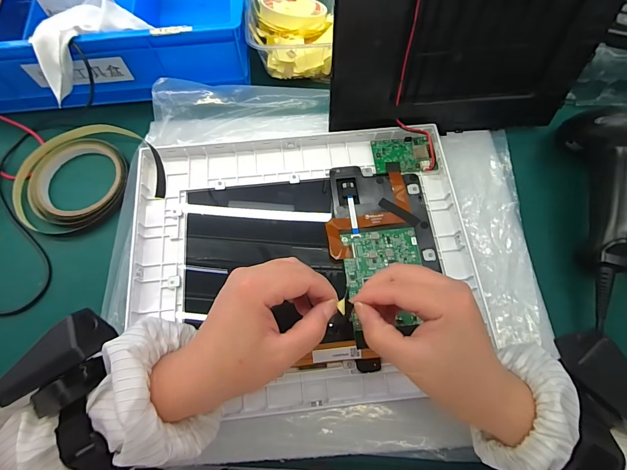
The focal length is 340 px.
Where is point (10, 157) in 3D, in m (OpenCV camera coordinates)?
(-0.334, -0.086, 0.376)

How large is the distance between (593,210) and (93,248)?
1.590 ft

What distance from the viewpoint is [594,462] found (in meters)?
0.205

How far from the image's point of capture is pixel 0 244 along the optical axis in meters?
0.334

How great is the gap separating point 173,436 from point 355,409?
14.2 centimetres

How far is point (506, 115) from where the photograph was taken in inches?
14.42

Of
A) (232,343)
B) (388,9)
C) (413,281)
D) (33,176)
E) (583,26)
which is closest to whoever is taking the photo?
(232,343)

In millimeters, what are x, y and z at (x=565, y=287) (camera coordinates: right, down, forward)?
(241, 50, 326)

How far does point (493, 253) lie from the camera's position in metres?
0.325

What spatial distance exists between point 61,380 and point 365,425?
21.3 cm

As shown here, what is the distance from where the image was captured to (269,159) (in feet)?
1.176

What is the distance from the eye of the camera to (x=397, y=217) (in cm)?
32.7

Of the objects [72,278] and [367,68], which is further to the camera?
[72,278]

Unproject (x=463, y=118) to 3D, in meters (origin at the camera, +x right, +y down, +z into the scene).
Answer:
(0.161, -0.125, 0.365)

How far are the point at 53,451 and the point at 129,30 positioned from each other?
1.157 ft

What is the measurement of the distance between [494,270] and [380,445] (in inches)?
7.25

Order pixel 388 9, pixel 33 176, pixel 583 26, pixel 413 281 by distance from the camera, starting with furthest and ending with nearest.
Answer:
pixel 33 176 > pixel 583 26 > pixel 388 9 > pixel 413 281

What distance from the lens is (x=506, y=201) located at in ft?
1.136

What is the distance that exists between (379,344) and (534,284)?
196 mm

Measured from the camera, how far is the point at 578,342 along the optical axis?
0.734 feet

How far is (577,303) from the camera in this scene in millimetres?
318

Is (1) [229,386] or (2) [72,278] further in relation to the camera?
(2) [72,278]
